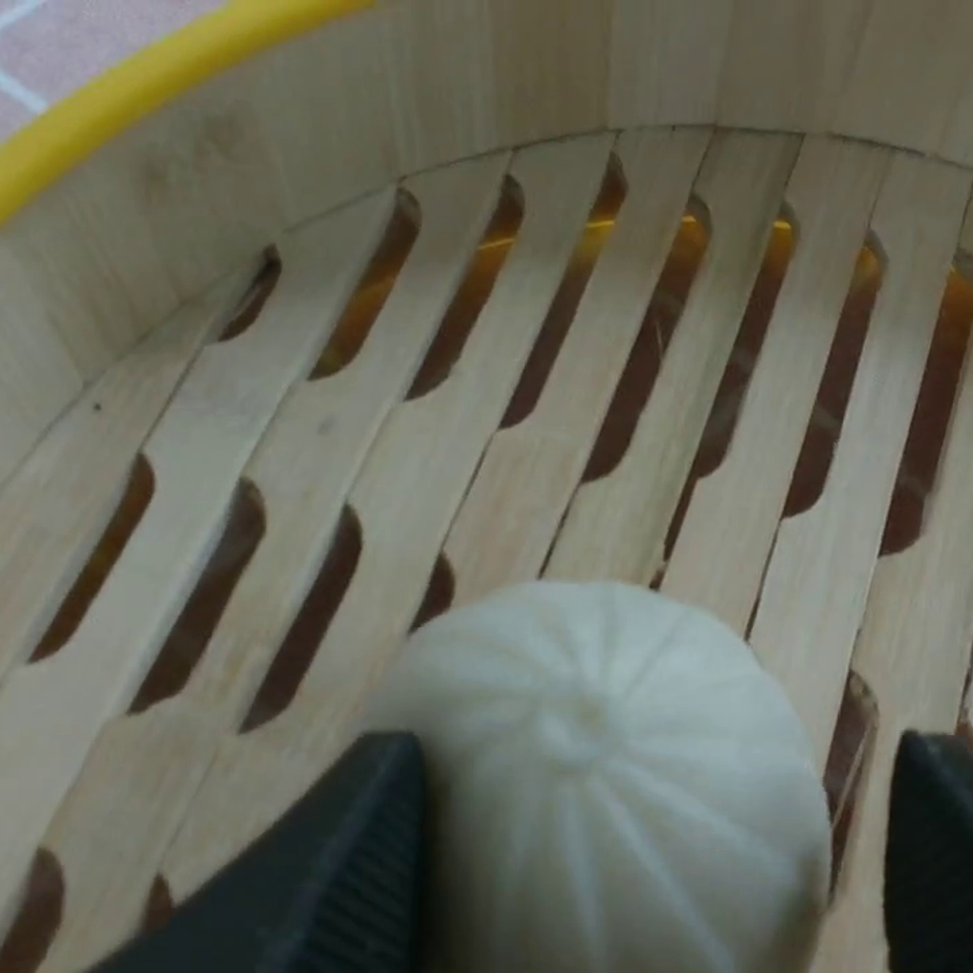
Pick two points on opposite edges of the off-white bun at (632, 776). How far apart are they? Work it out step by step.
True span ≈ 3.7 cm
Opposite edges: (429, 776), (820, 776)
Apparent span = 820 - 429 = 391 px
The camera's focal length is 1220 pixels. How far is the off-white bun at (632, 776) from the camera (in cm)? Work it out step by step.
Distance = focal length × true span / apparent span = 1220 × 3.7 / 391 = 11.5 cm
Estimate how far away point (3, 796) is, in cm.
13.7
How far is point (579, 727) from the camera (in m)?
0.112
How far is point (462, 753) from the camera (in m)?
0.114
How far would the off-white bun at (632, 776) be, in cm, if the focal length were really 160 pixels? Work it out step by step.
Distance = focal length × true span / apparent span = 160 × 3.7 / 391 = 1.5 cm
